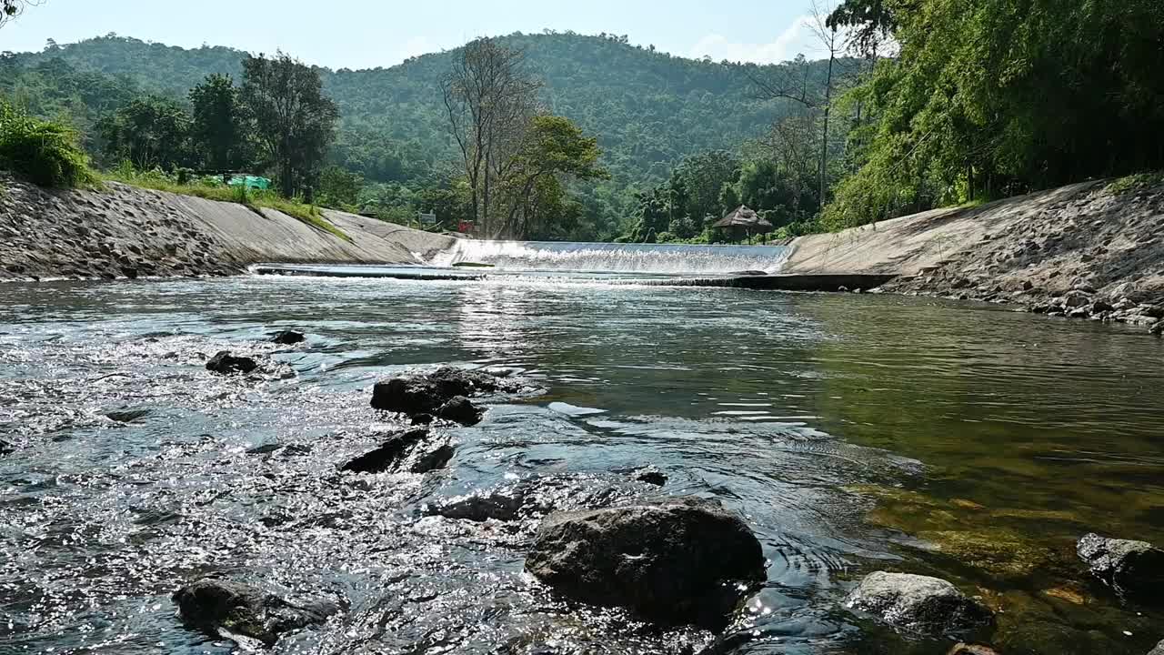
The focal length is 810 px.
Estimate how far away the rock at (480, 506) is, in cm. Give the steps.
Edge pixels: (423, 509), (522, 506)
Real size ~ 38.5 cm
Size in pixels = sqrt((522 - 423)**2 + (509 - 506)**2) = 99 px
Depth = focal length * real size / size in pixels = 810 * 38.5 / 99 = 315.0 cm
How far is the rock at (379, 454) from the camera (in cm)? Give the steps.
Edge pixels: (351, 471), (428, 430)
Real size ~ 39.7 cm
Size in pixels = sqrt((428 - 351)**2 + (471 - 430)**2) = 87 px
Depth = focal length * real size / size in pixels = 810 * 39.7 / 87 = 369.6 cm
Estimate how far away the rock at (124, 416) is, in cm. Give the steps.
Edge pixels: (105, 415), (149, 412)
Real size ~ 24.7 cm
Size in pixels = sqrt((149 - 105)**2 + (415 - 412)**2) = 44 px
Depth = focal length * real size / size in pixels = 810 * 24.7 / 44 = 454.7 cm
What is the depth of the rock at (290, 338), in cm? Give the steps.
Edge pixels: (271, 338), (305, 338)
Real size ~ 32.9 cm
Size in pixels = 305 - 271 = 34 px
Depth = focal length * real size / size in pixels = 810 * 32.9 / 34 = 783.8 cm
